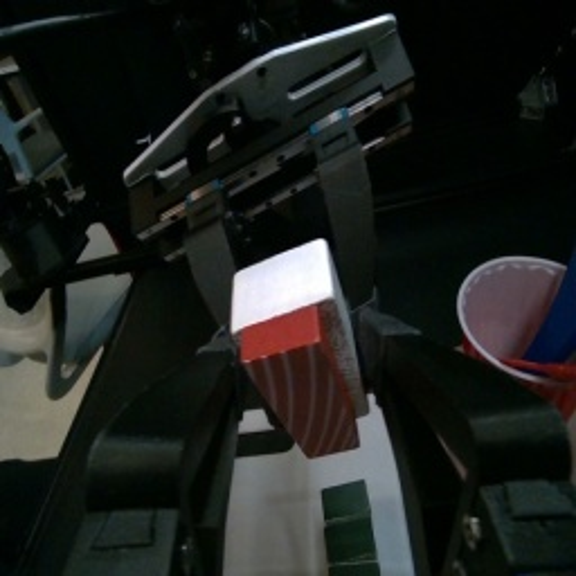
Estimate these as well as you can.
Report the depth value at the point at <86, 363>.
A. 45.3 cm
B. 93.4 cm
B
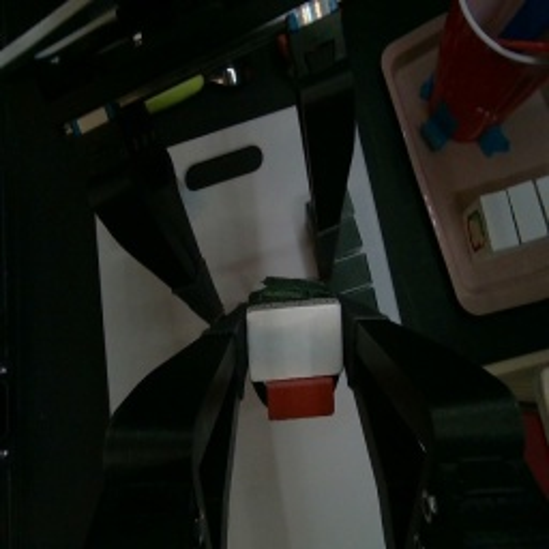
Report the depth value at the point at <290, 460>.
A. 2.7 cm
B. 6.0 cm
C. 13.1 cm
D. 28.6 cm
D
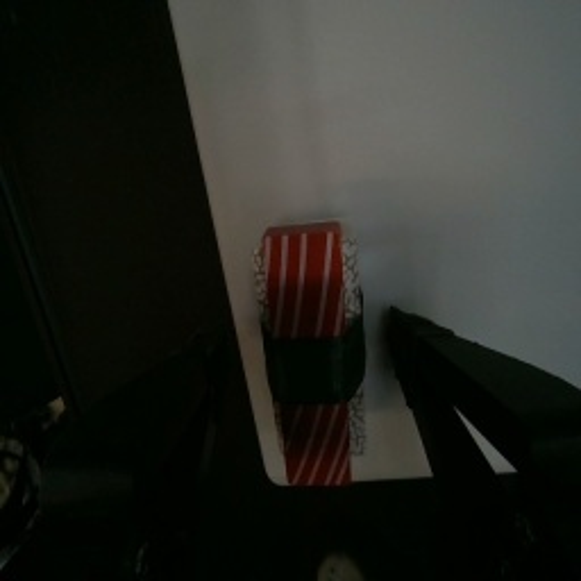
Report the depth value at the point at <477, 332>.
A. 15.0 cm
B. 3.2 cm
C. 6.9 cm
A
